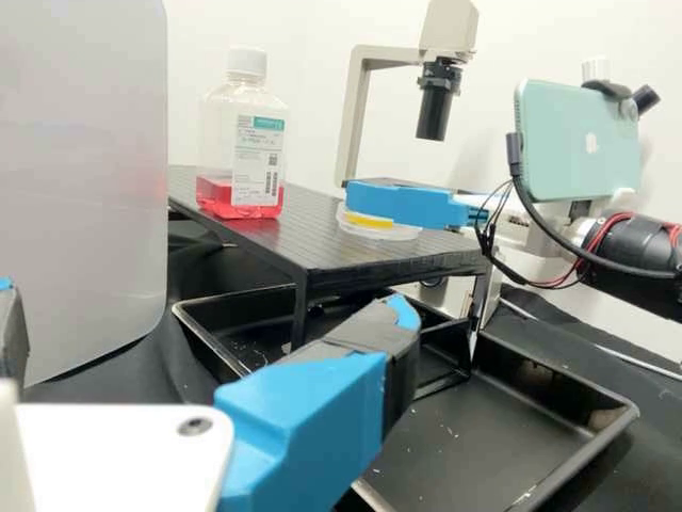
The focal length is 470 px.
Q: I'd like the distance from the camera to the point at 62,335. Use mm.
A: Its depth is about 422 millimetres.
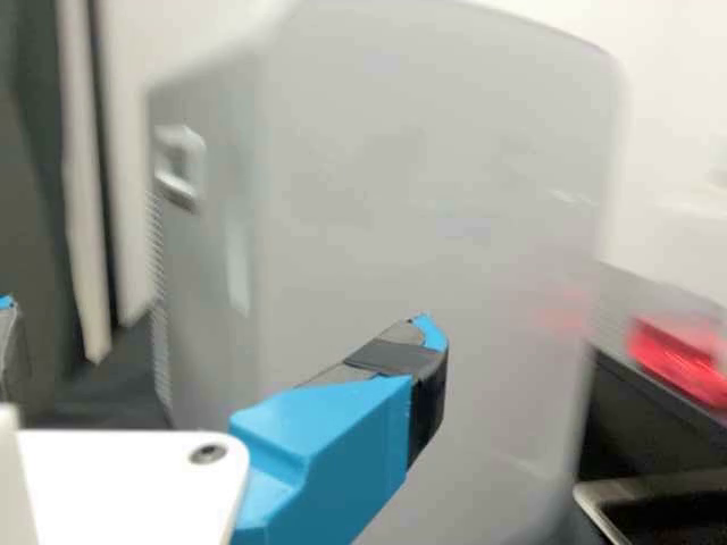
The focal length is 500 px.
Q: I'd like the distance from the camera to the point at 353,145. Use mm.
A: Its depth is about 255 millimetres.
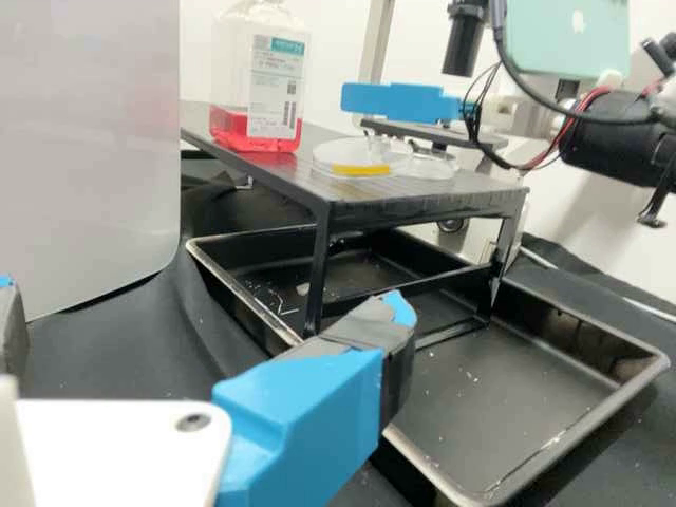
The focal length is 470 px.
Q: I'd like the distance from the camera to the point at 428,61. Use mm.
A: Its depth is about 903 millimetres.
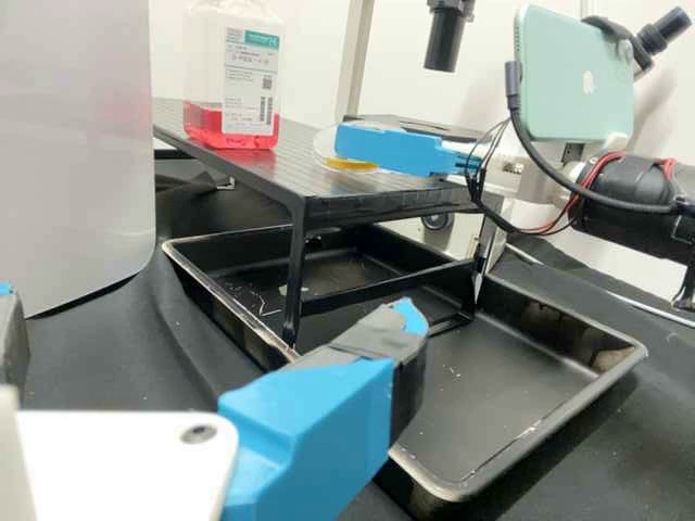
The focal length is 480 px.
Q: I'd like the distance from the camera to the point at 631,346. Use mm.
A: Its depth is about 425 millimetres.
